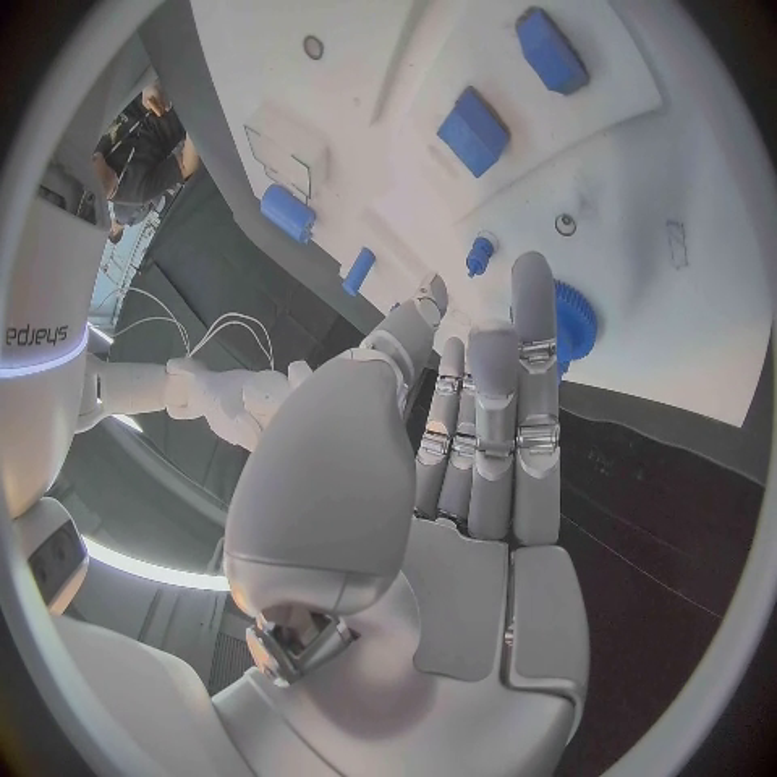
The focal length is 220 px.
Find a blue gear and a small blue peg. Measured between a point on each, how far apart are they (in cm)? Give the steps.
Blue gear: at (573, 324), depth ≈ 9.8 cm
Small blue peg: at (479, 251), depth ≈ 11.1 cm
Offset in the image plane ≈ 6.4 cm
Depth offset = 11.1 - 9.8 = 1.3 cm
Total distance = √(offset in the image plane² + depth offset²) = √(6.4² + 1.3²) = 6.5 cm
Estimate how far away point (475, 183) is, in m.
0.086
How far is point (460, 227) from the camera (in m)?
0.118
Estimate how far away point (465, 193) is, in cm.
9.4
